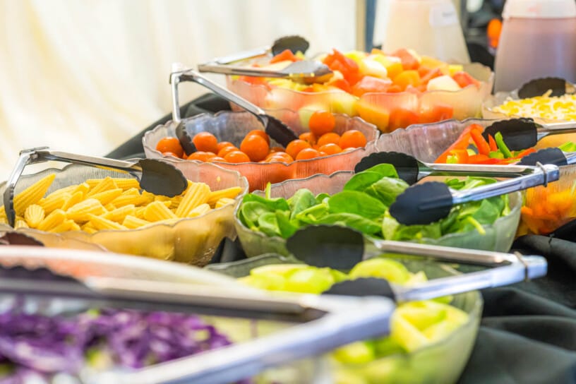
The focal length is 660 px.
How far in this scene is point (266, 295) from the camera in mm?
389

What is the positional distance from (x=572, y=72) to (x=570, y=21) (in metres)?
0.11

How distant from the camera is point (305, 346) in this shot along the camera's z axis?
0.34 m

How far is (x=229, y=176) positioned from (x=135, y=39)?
102 cm

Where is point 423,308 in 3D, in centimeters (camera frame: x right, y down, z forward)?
(10, 8, 48)

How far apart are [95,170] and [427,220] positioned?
0.45 meters

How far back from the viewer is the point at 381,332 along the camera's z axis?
0.36m

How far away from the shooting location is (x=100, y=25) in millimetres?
1554

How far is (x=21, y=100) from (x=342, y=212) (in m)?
0.95

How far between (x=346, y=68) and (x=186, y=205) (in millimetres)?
661

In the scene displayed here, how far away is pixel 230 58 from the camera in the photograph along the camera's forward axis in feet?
4.58

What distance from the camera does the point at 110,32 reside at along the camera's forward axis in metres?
1.60

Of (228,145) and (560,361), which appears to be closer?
(560,361)

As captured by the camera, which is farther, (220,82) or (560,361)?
(220,82)

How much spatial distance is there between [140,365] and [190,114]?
3.26 feet

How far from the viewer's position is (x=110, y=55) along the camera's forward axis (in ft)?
5.26

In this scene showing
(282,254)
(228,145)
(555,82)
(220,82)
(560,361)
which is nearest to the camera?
(560,361)

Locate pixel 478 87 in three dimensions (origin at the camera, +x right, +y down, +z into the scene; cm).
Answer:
(35, -20, 123)

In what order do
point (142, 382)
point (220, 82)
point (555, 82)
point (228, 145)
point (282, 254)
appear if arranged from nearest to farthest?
point (142, 382) < point (282, 254) < point (228, 145) < point (555, 82) < point (220, 82)

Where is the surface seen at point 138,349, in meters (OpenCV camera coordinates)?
(-0.09, 0.09, 0.39)

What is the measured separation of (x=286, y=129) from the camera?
106 centimetres

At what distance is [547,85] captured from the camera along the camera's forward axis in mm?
1233

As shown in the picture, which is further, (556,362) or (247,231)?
(247,231)
